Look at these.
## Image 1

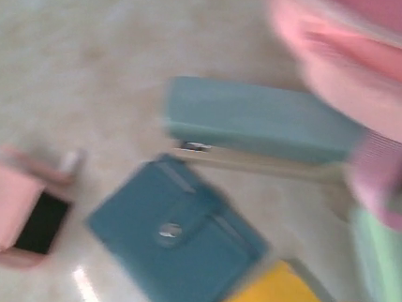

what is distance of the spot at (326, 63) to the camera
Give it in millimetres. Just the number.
198
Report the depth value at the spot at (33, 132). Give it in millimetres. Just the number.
316
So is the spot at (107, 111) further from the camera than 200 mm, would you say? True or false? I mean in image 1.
true
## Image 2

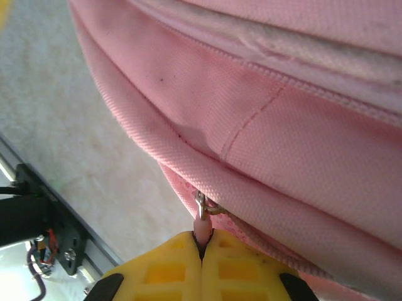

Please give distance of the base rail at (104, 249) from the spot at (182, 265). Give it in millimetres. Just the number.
253
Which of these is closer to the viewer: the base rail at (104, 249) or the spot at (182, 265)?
spot at (182, 265)
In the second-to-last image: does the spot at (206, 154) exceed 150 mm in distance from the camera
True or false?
true
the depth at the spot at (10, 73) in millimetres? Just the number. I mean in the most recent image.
408
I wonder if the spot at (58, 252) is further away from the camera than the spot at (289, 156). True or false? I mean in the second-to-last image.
true
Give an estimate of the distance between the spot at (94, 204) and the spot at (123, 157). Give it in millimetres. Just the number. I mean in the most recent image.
78
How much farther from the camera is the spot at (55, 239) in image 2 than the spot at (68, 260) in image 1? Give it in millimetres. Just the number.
64
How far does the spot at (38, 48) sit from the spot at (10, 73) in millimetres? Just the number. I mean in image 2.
107
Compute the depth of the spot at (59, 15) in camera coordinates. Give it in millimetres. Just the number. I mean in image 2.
308
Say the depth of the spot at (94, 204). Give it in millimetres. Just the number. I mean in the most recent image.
288
